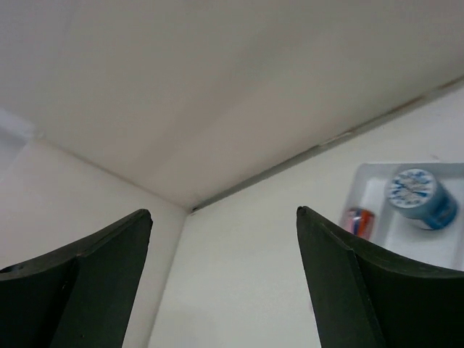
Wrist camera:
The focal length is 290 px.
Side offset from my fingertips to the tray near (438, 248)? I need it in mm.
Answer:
Around 279 millimeters right.
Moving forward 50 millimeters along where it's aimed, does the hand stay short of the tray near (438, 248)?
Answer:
yes
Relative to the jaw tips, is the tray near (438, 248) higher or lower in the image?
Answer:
In the image, the tray near (438, 248) appears lower than the jaw tips.
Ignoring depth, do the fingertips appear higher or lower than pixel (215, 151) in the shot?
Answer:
The fingertips are lower in the shot.
